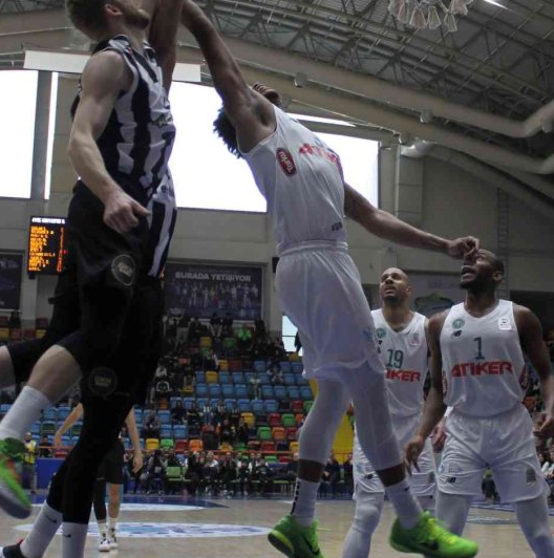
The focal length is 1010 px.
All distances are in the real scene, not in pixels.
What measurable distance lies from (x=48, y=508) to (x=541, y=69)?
25.2m

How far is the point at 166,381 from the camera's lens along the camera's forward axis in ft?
94.8

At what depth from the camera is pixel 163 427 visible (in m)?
26.2

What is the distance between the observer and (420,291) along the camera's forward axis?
33601 mm

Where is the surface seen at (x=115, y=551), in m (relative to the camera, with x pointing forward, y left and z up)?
(8.55, 1.34, -2.26)

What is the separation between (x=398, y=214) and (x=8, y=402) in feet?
46.4

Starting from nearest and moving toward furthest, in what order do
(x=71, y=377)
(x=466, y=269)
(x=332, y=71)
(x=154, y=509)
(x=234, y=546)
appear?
(x=71, y=377)
(x=466, y=269)
(x=234, y=546)
(x=154, y=509)
(x=332, y=71)

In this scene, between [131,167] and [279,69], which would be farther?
[279,69]

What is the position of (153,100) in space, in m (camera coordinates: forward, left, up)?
(3.45, 0.42, 0.62)

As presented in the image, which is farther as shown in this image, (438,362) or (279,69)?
(279,69)

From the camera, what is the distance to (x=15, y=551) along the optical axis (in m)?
3.24

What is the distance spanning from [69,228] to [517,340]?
8.53 feet

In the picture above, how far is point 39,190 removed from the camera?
31.6 meters

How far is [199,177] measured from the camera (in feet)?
108

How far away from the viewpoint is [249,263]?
3305 cm

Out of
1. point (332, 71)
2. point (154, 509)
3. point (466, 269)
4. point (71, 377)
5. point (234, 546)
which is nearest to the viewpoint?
point (71, 377)

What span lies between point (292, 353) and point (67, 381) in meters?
29.3

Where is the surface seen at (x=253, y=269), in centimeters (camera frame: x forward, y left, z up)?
(3315, 77, 33)

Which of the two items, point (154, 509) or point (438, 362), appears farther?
point (154, 509)

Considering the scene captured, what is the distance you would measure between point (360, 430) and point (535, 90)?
25.0 meters

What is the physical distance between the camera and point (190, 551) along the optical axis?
8772mm

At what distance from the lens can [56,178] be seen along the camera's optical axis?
31.5 meters

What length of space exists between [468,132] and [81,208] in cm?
2982
